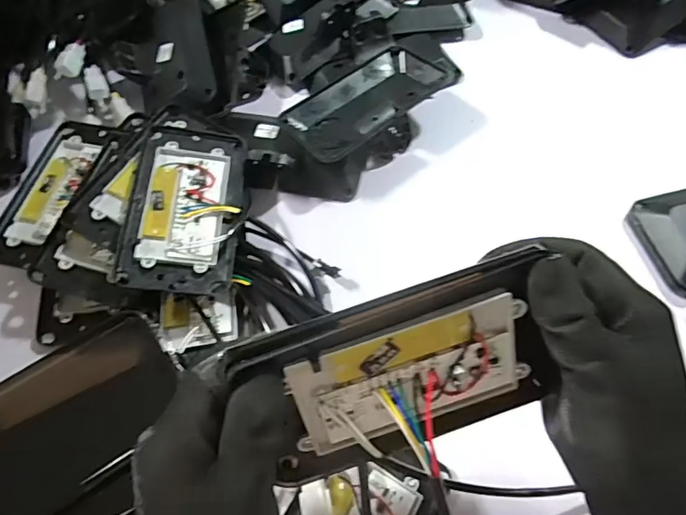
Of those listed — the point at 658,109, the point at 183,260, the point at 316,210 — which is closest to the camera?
the point at 183,260

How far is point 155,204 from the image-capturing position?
0.397 meters

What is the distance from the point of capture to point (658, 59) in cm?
51.8

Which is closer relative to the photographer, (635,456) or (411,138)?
(635,456)

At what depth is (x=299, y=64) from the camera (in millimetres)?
512

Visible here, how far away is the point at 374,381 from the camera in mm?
228

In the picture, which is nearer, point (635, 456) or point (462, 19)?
point (635, 456)

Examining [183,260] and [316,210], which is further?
[316,210]

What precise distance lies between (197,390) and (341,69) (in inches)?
15.68

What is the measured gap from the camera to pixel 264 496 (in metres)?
0.201

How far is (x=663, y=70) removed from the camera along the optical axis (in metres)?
0.512

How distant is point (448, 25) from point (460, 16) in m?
0.016

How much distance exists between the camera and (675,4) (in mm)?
517

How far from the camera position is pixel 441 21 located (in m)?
0.532

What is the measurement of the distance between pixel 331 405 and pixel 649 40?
1.777ft

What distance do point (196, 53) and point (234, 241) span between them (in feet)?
0.755

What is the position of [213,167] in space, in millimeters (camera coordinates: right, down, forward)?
(-115, -80, 426)

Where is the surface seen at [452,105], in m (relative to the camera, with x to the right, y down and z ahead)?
(0.114, -0.160, 0.504)

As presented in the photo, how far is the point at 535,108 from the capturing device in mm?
503

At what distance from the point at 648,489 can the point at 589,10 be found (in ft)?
1.744

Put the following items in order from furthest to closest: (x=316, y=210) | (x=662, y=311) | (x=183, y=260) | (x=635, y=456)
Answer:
(x=316, y=210)
(x=183, y=260)
(x=662, y=311)
(x=635, y=456)

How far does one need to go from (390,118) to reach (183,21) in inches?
9.99

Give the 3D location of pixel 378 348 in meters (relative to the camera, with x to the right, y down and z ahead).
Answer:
(0.016, 0.041, 0.219)
